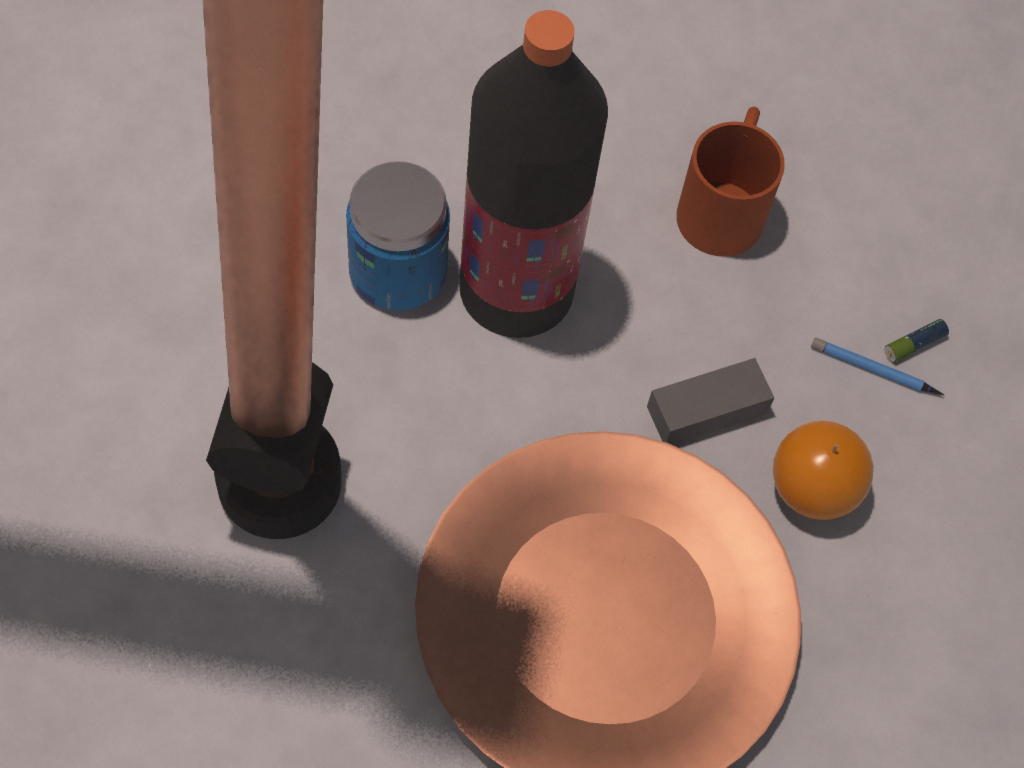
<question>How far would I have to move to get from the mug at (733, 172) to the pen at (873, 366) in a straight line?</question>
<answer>7.5 inches</answer>
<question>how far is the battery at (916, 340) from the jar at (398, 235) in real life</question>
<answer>roughly 15.8 inches</answer>
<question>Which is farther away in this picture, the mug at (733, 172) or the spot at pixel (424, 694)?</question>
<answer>The mug at (733, 172), it's more distant.</answer>
